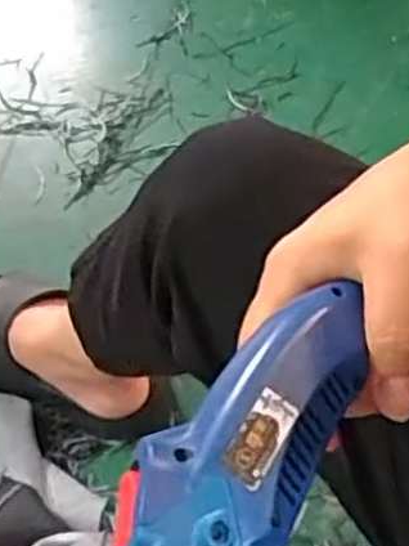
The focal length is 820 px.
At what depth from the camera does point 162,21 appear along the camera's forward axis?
3.861 ft

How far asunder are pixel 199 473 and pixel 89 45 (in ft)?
3.247

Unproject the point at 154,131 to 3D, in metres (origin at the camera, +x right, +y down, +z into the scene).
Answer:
(-0.064, -0.181, 1.051)

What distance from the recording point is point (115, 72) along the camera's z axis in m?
1.116

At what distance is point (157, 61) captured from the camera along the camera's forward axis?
1.125 m

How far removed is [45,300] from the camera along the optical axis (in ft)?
2.666

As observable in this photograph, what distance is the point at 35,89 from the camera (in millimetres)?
1107

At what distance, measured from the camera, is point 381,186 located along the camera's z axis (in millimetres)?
324

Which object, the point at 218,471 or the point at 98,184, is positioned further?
the point at 98,184

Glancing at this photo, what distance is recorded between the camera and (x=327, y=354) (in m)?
0.288

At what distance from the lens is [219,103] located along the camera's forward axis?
3.539 ft

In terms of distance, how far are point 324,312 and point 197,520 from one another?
8.5 centimetres

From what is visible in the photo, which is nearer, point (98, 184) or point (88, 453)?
point (88, 453)

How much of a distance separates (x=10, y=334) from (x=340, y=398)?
0.550 meters

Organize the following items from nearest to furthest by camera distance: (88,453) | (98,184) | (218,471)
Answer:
(218,471), (88,453), (98,184)

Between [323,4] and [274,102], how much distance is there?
21.5 centimetres

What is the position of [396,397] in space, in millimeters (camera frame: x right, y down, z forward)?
(68, 43, 301)

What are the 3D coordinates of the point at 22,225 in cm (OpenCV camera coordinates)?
(-21.3, -5.8, 99.6)

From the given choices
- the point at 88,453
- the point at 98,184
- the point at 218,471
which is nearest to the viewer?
the point at 218,471

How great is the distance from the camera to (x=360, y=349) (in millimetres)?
295

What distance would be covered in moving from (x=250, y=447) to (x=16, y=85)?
94.4 cm

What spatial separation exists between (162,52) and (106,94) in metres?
0.114
